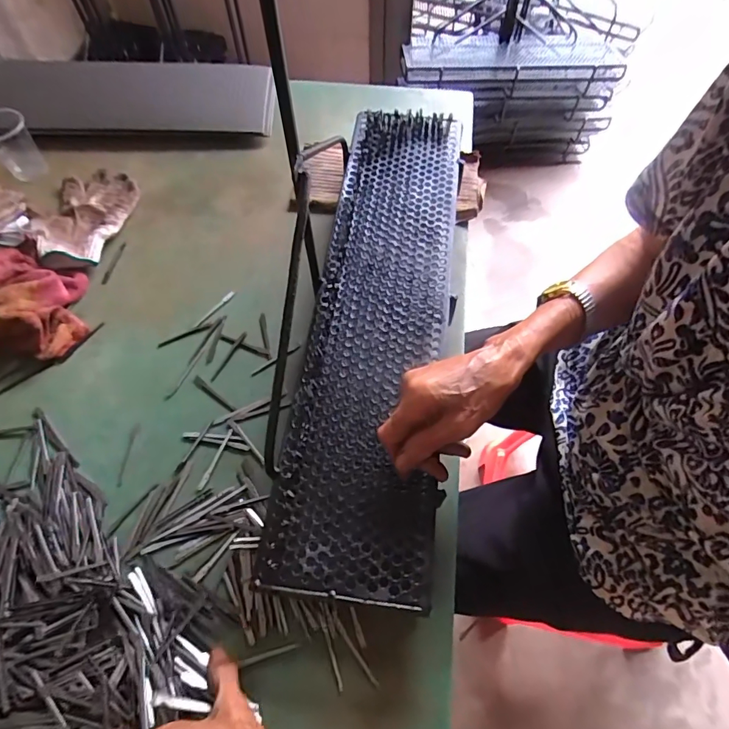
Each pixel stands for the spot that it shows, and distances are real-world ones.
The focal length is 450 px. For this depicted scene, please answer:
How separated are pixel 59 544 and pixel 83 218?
43.7cm

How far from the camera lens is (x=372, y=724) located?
363mm

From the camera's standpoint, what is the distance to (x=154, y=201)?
2.174 ft

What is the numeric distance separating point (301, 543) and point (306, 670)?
0.111 m

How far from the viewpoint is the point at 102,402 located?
508 mm

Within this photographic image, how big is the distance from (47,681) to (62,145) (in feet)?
2.364

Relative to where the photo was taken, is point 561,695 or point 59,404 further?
point 561,695

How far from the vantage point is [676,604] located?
1.342 feet

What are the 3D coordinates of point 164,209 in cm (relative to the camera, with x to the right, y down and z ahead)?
(-28.7, -22.3, 66.1)

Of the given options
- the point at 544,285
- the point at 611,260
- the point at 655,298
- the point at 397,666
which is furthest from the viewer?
the point at 544,285

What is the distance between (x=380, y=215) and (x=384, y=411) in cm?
25.6

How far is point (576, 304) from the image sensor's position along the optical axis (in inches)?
15.60

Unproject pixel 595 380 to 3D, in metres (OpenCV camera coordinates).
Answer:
(0.250, 0.018, 0.486)

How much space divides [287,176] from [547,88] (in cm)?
106.9

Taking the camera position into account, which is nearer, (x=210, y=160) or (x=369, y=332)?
(x=369, y=332)

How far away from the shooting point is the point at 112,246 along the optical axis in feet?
2.048

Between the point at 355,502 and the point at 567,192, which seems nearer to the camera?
the point at 355,502

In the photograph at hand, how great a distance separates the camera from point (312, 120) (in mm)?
751

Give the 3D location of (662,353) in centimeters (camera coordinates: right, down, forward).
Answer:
(20.4, -0.7, 30.6)

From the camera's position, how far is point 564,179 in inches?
61.08

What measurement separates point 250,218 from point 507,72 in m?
1.029

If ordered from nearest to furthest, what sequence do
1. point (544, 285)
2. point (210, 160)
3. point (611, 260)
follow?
1. point (611, 260)
2. point (210, 160)
3. point (544, 285)

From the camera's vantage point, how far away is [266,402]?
20.06 inches
